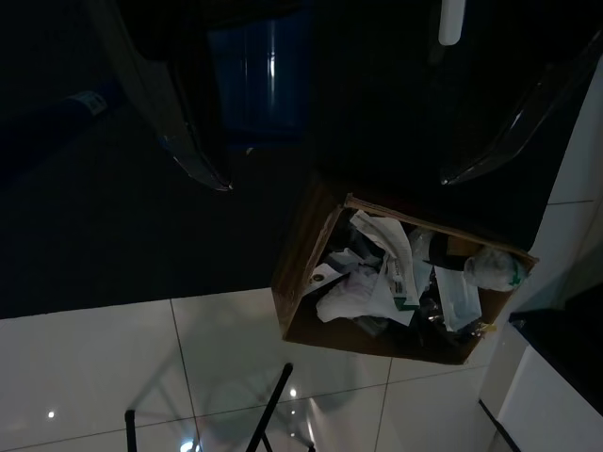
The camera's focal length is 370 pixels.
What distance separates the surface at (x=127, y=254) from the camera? I'd estimate 69.6 cm.
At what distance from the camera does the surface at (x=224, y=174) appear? It's roughly 10.1 cm from the lens.
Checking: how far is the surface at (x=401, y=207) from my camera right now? Maybe 63.4 cm.
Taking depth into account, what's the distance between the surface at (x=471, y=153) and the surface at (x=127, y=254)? That's roughly 71.0 cm.
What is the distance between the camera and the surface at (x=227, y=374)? It's about 89.6 cm away.
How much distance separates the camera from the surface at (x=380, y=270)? About 68.4 cm from the camera.
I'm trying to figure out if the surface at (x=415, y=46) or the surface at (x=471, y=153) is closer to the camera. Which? The surface at (x=471, y=153) is in front.
